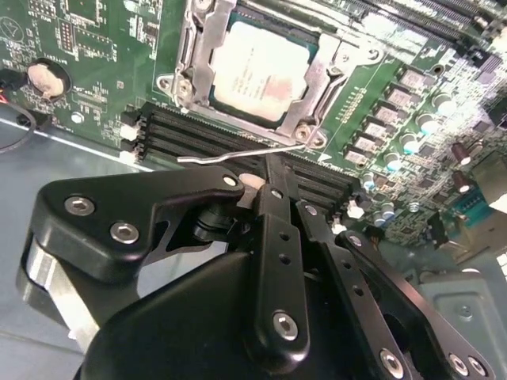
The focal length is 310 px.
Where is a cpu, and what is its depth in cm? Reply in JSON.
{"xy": [258, 74], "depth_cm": 15.8}
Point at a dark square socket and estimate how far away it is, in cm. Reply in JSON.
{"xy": [196, 48], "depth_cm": 15.5}
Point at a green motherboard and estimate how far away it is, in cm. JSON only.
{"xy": [103, 48], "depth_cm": 16.9}
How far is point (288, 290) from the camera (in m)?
0.07
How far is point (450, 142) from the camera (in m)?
0.18
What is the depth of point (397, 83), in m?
0.16
